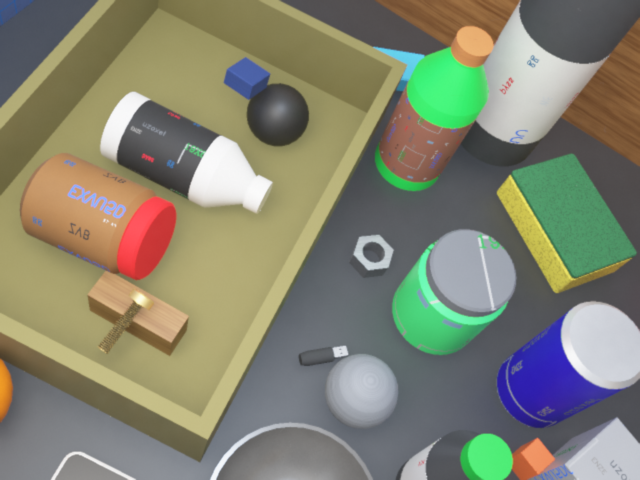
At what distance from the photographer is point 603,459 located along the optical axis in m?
0.550

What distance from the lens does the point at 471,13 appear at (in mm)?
963

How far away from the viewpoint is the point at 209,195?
2.023 ft

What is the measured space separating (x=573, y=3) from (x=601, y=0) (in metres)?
0.021

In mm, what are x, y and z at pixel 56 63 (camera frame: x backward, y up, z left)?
(-606, 142, 212)

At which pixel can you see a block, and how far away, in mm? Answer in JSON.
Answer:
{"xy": [146, 323], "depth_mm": 564}

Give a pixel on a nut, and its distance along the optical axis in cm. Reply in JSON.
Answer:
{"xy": [375, 247], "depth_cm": 66.6}

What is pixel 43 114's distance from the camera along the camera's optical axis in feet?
2.047

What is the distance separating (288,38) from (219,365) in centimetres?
31.3

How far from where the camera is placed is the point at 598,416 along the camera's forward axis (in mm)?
644

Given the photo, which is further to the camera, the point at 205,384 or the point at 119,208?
the point at 205,384

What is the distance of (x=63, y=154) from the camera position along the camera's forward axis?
0.571 meters

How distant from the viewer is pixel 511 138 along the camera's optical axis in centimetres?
70.8

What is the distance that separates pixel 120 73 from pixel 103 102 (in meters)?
0.037

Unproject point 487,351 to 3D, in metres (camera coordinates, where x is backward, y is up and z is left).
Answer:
(-0.651, -0.097, -0.145)

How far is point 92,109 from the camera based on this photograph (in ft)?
2.224

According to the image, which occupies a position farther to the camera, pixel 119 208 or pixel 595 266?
pixel 595 266

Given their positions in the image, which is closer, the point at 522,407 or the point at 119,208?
the point at 119,208

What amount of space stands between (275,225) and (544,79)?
261 millimetres
